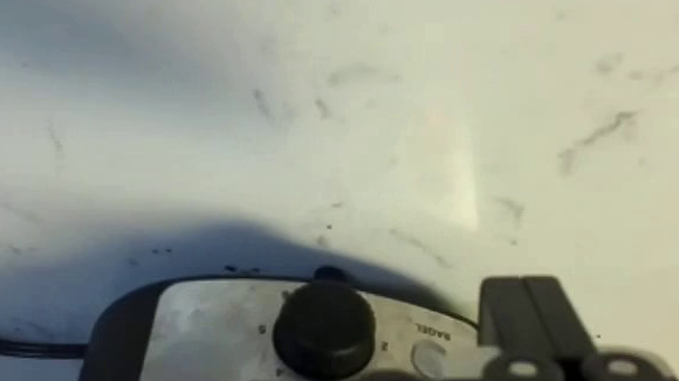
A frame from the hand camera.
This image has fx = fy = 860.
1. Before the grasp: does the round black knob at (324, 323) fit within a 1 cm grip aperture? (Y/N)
N
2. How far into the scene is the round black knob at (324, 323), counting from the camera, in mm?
229 mm
